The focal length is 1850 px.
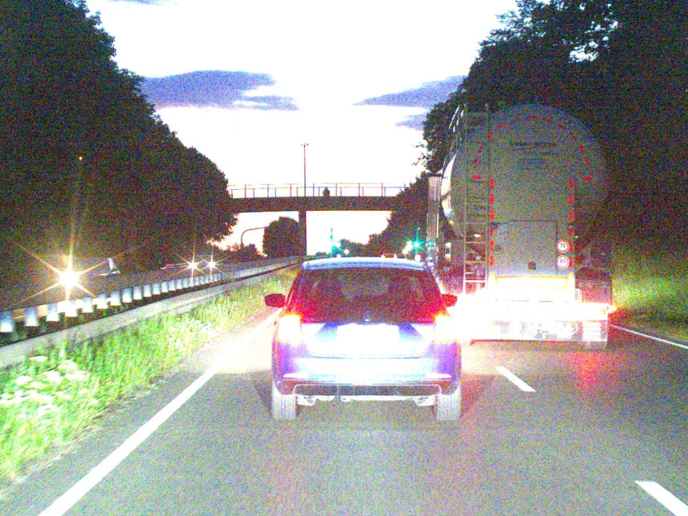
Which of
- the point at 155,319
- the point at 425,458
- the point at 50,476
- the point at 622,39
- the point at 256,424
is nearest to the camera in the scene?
the point at 50,476

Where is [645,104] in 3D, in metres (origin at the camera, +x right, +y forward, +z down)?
(9.92, 60.63, -5.02)

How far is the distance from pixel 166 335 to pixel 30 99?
58.2m

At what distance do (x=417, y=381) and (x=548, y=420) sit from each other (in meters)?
2.16

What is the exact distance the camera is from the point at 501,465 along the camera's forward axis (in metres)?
13.2

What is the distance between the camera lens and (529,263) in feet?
90.2

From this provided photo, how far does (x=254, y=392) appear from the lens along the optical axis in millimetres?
19510

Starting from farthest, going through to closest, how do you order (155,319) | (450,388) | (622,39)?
(622,39), (155,319), (450,388)

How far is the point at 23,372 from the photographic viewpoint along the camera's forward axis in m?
14.0

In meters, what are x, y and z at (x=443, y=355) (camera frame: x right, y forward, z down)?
(0.81, 15.02, 0.79)

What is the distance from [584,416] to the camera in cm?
1721

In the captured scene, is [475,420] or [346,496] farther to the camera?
[475,420]

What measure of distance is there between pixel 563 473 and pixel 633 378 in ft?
31.1

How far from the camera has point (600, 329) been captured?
1085 inches

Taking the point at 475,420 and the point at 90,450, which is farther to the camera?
the point at 475,420

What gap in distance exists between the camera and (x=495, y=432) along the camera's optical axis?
15.4 meters

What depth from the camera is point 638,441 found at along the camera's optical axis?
15.0 m

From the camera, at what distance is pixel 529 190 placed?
2776cm

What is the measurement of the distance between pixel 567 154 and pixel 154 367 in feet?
33.5

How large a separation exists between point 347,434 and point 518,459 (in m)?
2.17

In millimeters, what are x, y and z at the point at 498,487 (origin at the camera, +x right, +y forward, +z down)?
(1005, 12026, 1485)

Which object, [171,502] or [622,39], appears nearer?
[171,502]

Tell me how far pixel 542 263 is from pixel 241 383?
8.20m
